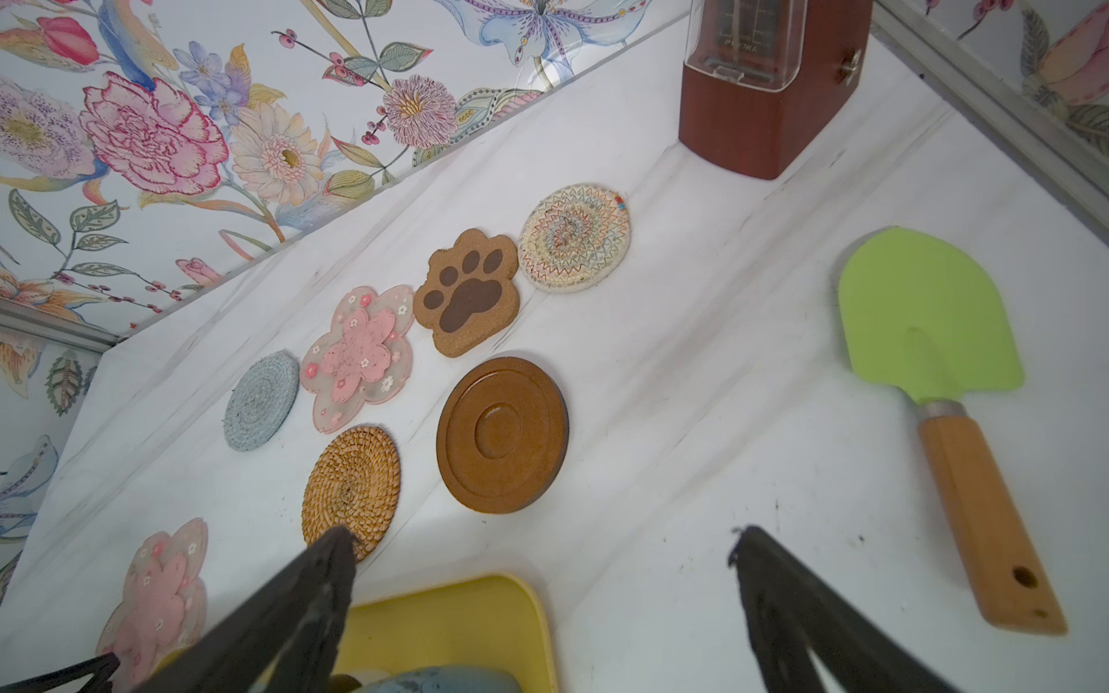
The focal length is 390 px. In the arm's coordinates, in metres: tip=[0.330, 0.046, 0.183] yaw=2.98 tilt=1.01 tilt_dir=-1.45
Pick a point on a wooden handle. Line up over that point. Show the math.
Wooden handle: at (956, 443)
Going straight down, the gripper lands at: (650, 544)
Error right in the image ~ 0.149 m
Error up in the image ~ 0.037 m
Image right, in the arm's axes = (cos(yaw), sin(yaw)) = (cos(2.98), sin(2.98)) = (-0.987, 0.161)
Image up, in the arm's axes = (-sin(yaw), cos(yaw)) = (-0.161, -0.987)
Move = error right * image right + error up * image up = 0.149 * (-0.987, 0.161) + 0.037 * (-0.161, -0.987) = (-0.153, -0.013) m
Goal = tip + move = (0.330, 0.046) + (-0.153, -0.013) = (0.177, 0.033) m
Length of the move = sqrt((-0.153)**2 + (-0.013)**2) = 0.154 m
Already lined up (within 0.02 m)? 0.154 >= 0.02, so no
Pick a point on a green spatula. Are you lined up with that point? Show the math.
Green spatula: at (926, 323)
Going straight down, the gripper lands at: (650, 544)
Error right in the image ~ 0.167 m
Error up in the image ~ 0.101 m
Image right, in the arm's axes = (cos(yaw), sin(yaw)) = (cos(2.98), sin(2.98)) = (-0.987, 0.161)
Image up, in the arm's axes = (-sin(yaw), cos(yaw)) = (-0.161, -0.987)
Move = error right * image right + error up * image up = 0.167 * (-0.987, 0.161) + 0.101 * (-0.161, -0.987) = (-0.181, -0.073) m
Goal = tip + move = (0.330, 0.046) + (-0.181, -0.073) = (0.149, -0.027) m
Length of the move = sqrt((-0.181)**2 + (-0.073)**2) = 0.195 m
Lined up (within 0.02 m)? 0.195 >= 0.02, so no
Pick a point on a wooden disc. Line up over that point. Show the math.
Wooden disc: at (502, 422)
Going straight down, the gripper lands at: (650, 544)
Error right in the image ~ -0.100 m
Error up in the image ~ 0.080 m
Image right, in the arm's axes = (cos(yaw), sin(yaw)) = (cos(2.98), sin(2.98)) = (-0.987, 0.161)
Image up, in the arm's axes = (-sin(yaw), cos(yaw)) = (-0.161, -0.987)
Move = error right * image right + error up * image up = -0.100 * (-0.987, 0.161) + 0.080 * (-0.161, -0.987) = (0.086, -0.095) m
Goal = tip + move = (0.330, 0.046) + (0.086, -0.095) = (0.416, -0.049) m
Length of the move = sqrt(0.086**2 + (-0.095)**2) = 0.128 m
Already lined up (within 0.02 m)? 0.128 >= 0.02, so no
